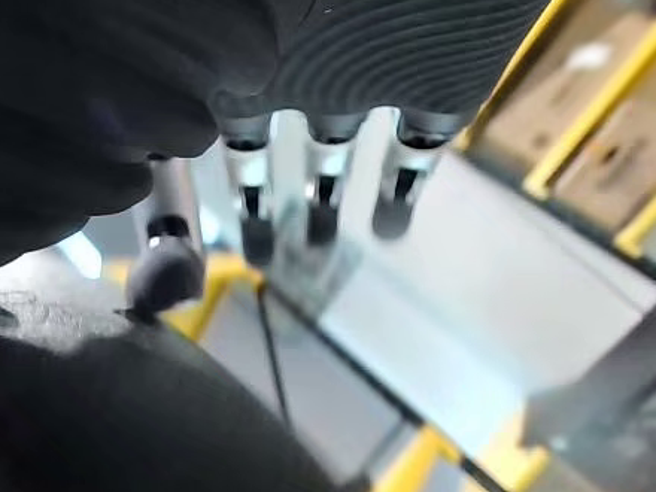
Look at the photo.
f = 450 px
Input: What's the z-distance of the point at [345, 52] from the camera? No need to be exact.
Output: 66 millimetres
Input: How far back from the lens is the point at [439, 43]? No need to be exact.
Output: 67 millimetres
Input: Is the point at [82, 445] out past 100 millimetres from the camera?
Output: no
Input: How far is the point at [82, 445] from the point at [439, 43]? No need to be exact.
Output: 80 millimetres
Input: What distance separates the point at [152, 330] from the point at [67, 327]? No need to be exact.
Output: 16 millimetres
